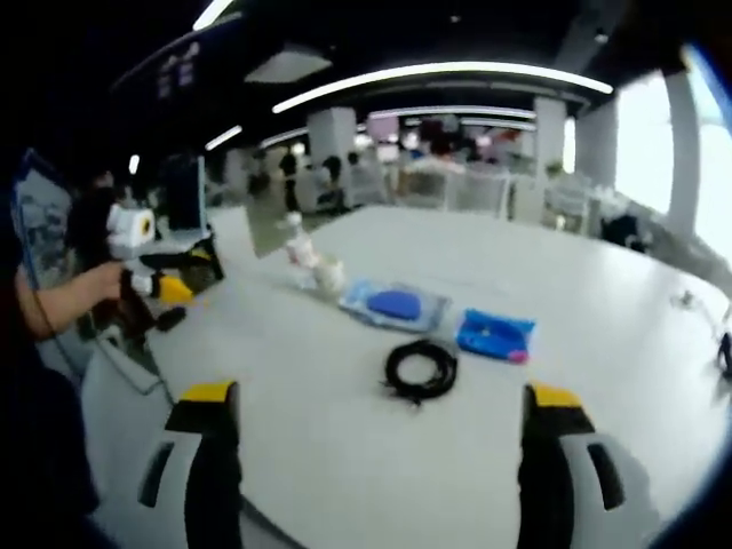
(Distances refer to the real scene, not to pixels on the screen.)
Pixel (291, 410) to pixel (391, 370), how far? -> I get 15.7 centimeters.
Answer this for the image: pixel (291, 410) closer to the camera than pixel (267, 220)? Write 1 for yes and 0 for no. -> 1
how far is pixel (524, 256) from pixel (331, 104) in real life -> Approximately 578.1 centimeters.
